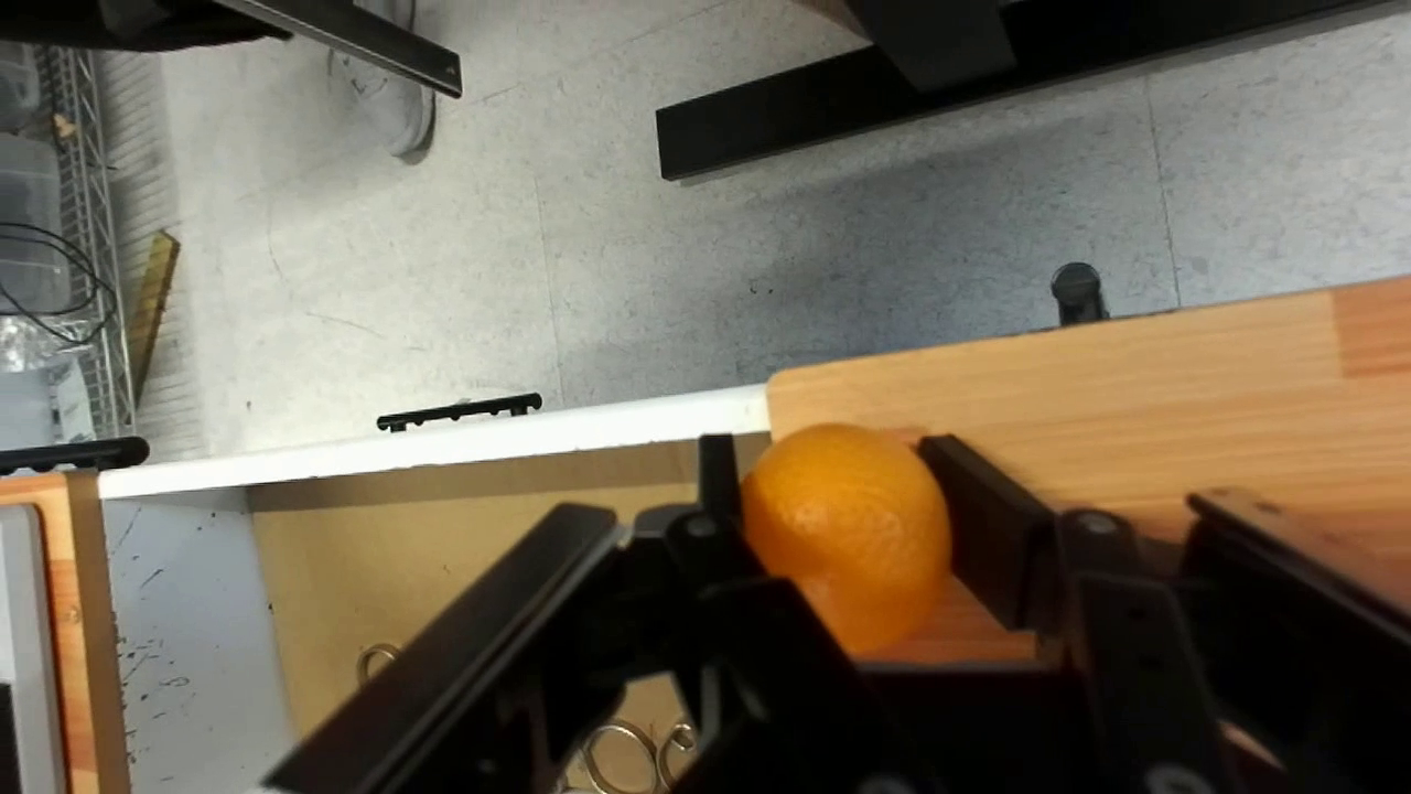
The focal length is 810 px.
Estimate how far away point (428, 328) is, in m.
0.982
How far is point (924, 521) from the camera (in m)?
0.149
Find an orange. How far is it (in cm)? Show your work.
Location: (844, 505)
Endpoints: (775, 444), (934, 606)
Size in pixels = sqrt((934 - 775)^2 + (606 - 444)^2) = 227 px
True size ≈ 4.3 cm
Distance from the camera = focal length * true size / size in pixels = 810 * 4.3 / 227 = 15.3 cm
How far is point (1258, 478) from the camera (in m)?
0.144
